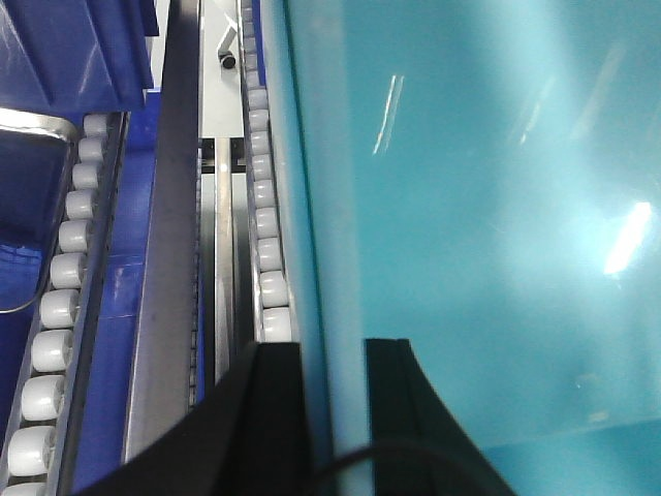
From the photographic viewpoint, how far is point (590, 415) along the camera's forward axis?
202 millimetres

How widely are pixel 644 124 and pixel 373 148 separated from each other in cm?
10.7

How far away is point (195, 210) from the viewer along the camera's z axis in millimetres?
428

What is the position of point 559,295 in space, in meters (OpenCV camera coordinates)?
(0.094, 0.028, 0.200)

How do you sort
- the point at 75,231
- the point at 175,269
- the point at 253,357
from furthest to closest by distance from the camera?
the point at 75,231 → the point at 175,269 → the point at 253,357

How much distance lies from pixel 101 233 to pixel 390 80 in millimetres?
343

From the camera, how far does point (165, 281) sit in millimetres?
377

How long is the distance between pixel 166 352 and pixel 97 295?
12.4cm

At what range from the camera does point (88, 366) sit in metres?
0.392

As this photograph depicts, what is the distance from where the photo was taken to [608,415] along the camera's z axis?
7.93 inches

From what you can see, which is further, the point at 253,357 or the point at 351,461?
the point at 253,357

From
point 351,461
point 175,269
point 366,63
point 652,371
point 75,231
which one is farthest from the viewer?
point 75,231

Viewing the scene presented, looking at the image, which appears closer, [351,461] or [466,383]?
[351,461]

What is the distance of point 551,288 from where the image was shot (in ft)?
0.657

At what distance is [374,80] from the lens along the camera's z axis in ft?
0.768

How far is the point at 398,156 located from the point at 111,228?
346 mm

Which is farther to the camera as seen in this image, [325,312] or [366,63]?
[366,63]

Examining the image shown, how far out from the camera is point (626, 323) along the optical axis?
0.197 m

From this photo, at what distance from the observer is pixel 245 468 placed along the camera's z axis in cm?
7.4

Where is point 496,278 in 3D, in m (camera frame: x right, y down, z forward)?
(0.072, 0.022, 0.206)

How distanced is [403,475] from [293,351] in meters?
0.037

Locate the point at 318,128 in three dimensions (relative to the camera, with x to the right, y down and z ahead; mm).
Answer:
(0, -15, 81)

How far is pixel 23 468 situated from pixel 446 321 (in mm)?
295
